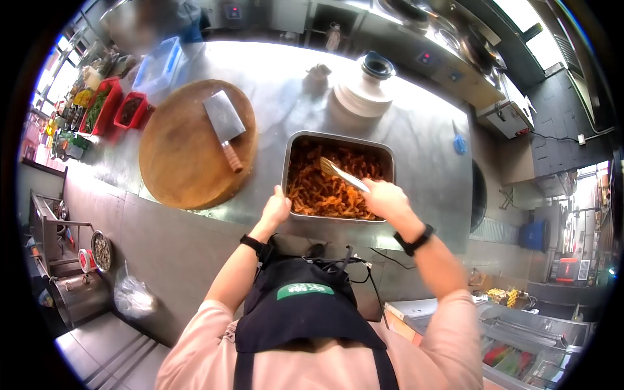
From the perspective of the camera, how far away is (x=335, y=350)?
7.79 inches

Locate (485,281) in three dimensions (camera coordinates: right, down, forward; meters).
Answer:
(2.153, 1.153, 1.811)

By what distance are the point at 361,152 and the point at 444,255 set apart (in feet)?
1.475

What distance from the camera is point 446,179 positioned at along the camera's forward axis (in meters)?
0.811

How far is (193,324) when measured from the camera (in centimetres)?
24.3

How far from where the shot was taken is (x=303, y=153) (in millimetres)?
622

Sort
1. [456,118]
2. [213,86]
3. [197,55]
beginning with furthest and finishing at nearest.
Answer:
1. [456,118]
2. [197,55]
3. [213,86]

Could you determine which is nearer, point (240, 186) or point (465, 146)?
point (240, 186)

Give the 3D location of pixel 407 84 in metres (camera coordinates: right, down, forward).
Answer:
(0.465, -0.610, 0.916)

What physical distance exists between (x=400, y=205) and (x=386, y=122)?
21.01 inches

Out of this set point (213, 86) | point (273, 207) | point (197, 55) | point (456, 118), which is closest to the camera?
point (273, 207)

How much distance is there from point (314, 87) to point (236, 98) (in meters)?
0.320

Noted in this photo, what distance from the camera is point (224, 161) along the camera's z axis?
554mm

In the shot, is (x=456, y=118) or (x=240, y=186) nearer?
(x=240, y=186)

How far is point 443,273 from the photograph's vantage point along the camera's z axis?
0.318m

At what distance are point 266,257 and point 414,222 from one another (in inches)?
13.65

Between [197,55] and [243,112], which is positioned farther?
[197,55]

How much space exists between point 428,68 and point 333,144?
159.1 cm

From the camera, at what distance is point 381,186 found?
1.393ft

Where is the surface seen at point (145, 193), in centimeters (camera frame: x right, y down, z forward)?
(-71.1, -0.5, 55.7)

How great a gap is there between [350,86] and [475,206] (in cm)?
122.8

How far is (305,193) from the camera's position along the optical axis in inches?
25.02

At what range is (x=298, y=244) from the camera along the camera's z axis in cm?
141.8
